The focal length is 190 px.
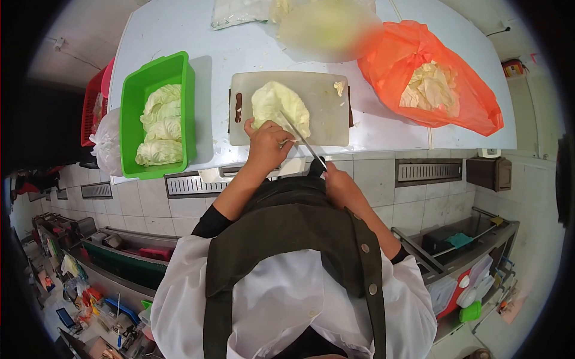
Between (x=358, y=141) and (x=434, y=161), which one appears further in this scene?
(x=434, y=161)

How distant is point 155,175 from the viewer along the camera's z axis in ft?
1.15

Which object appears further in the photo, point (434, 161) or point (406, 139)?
point (434, 161)

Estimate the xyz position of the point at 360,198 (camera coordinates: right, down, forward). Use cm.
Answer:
(13.7, 3.3, 33.7)

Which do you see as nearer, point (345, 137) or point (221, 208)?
point (221, 208)

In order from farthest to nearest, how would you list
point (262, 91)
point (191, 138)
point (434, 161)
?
point (434, 161), point (191, 138), point (262, 91)

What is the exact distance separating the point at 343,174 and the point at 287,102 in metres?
0.18

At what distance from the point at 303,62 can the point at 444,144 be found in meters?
0.52

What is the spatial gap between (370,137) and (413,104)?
0.15 metres

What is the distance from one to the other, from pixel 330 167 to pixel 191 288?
330mm

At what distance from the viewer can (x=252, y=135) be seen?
14.58 inches

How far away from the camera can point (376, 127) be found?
442 mm

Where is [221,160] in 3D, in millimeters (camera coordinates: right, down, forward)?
(-175, -53, 454)

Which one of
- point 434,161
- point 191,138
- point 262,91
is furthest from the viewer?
point 434,161

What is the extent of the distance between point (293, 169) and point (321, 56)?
1.047ft

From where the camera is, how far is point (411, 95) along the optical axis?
12.97 inches

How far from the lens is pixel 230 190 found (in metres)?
0.36

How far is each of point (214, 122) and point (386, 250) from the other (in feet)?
1.64

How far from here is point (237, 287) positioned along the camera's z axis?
0.17m

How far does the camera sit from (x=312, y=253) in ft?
0.69

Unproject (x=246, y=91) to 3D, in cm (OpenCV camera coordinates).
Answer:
(-10.8, -22.3, 41.1)

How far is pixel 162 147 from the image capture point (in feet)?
1.24

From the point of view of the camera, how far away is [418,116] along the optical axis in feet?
1.03
